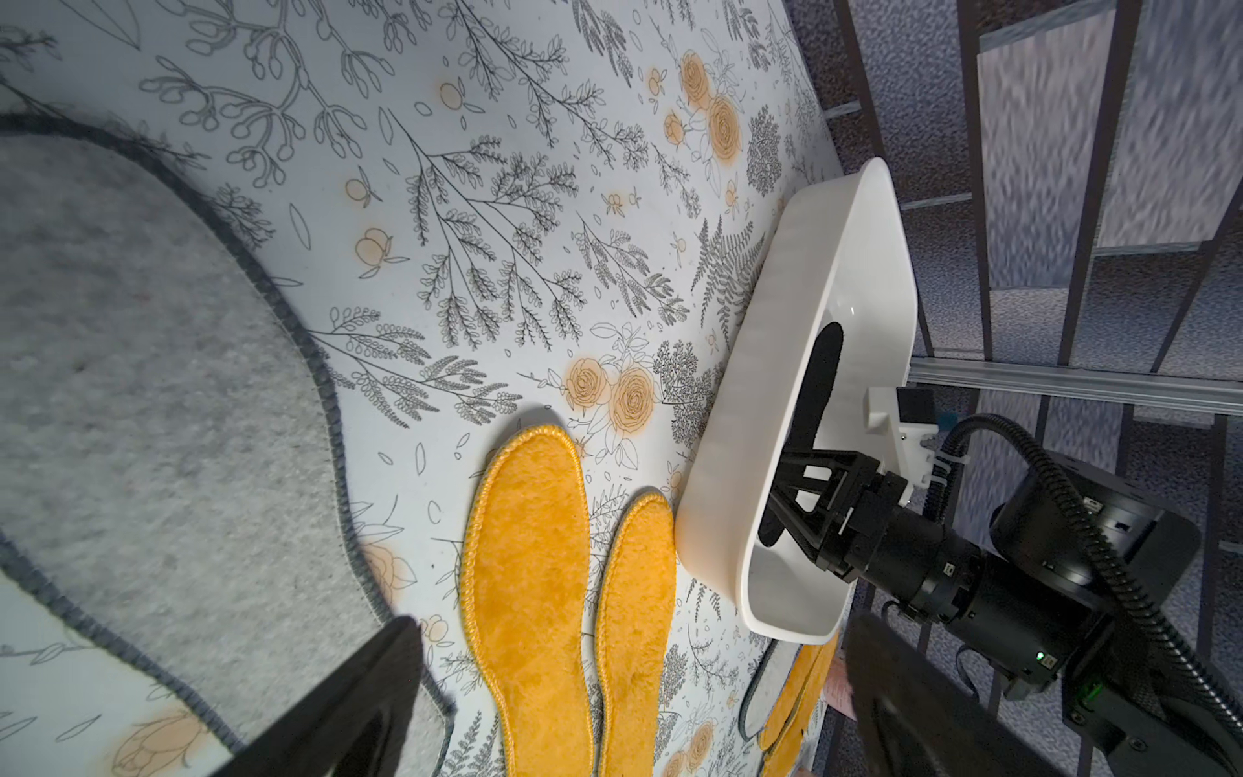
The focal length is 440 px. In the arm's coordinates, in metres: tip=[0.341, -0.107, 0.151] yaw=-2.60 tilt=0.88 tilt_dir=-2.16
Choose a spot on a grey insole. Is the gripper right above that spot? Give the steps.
Grey insole: at (170, 487)
Where the gripper would land: (397, 486)
Error right in the image ≈ -0.064 m
Error up in the image ≈ 0.019 m
Image right, in the arm's axes = (cos(yaw), sin(yaw)) = (cos(-2.60), sin(-2.60)) = (-0.857, -0.516)
Image up, in the arm's axes = (-sin(yaw), cos(yaw)) = (0.516, -0.857)
Move = error right × image right + error up × image up = -0.064 × (-0.857, -0.516) + 0.019 × (0.516, -0.857) = (0.065, 0.017) m
New position = tip + move = (0.341, -0.107) + (0.065, 0.017) = (0.406, -0.090) m
Distance to move = √(0.065² + 0.017²) = 0.067 m
Lined up (within 0.02 m)? 0.067 ≥ 0.02, so no
